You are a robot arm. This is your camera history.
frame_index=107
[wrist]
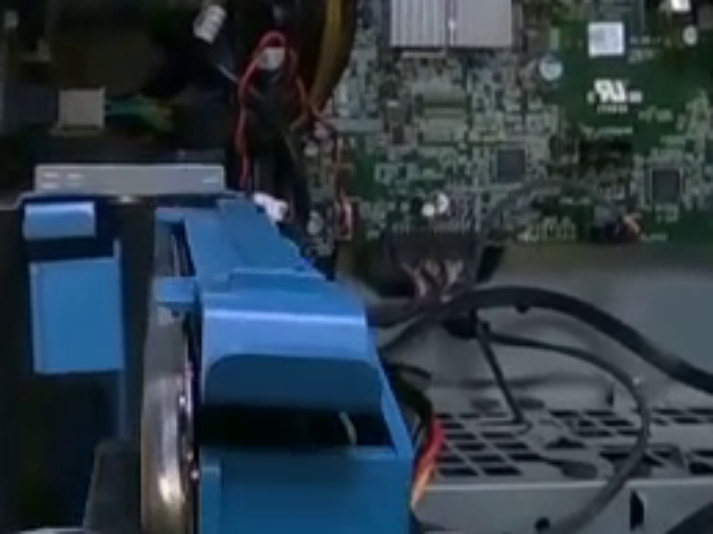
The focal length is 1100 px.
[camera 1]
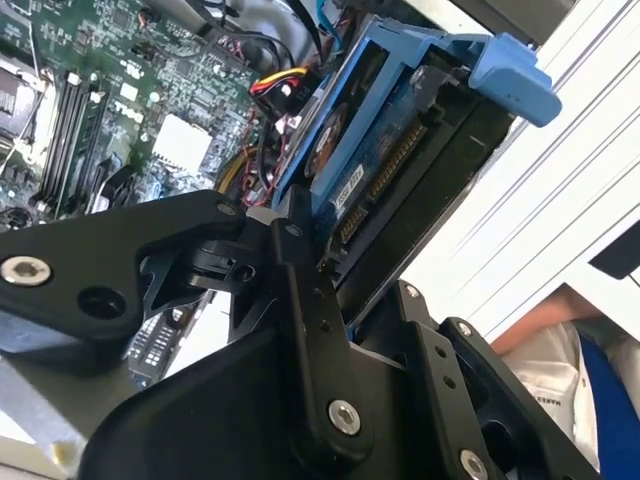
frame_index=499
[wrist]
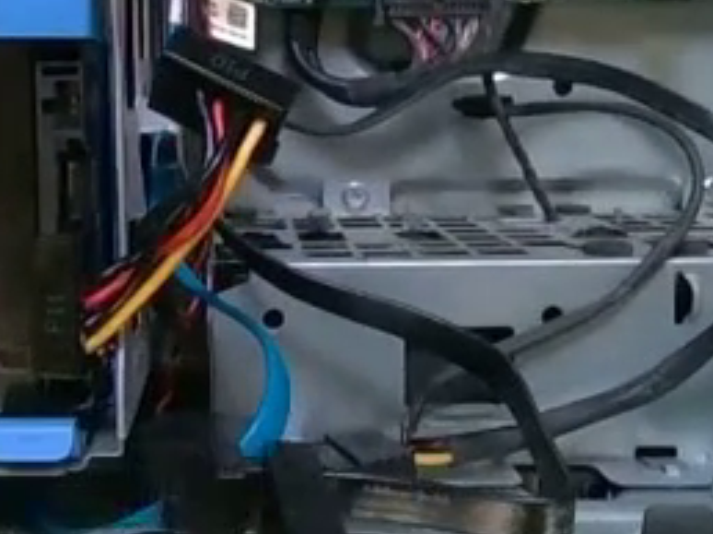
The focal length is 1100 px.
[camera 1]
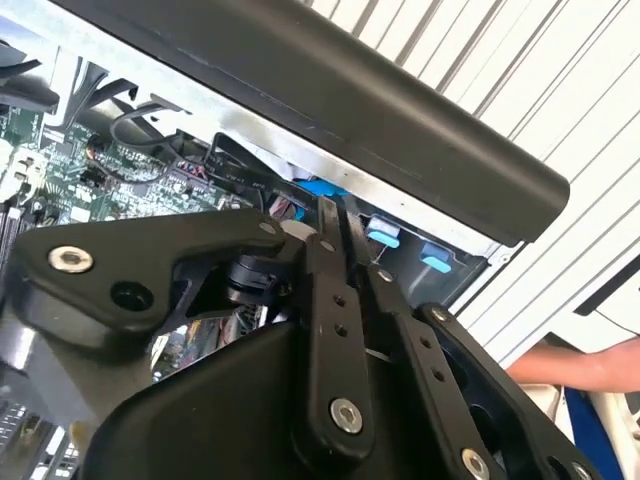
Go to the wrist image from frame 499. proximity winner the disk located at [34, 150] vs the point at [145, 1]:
the disk located at [34, 150]
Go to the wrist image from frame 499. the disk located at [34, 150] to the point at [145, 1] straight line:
5 centimetres
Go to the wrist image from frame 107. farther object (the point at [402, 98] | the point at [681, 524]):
the point at [402, 98]
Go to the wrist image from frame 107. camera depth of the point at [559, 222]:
42 centimetres
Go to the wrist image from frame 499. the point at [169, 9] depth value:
26 centimetres
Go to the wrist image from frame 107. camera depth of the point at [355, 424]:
13 centimetres
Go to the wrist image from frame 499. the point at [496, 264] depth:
25 centimetres
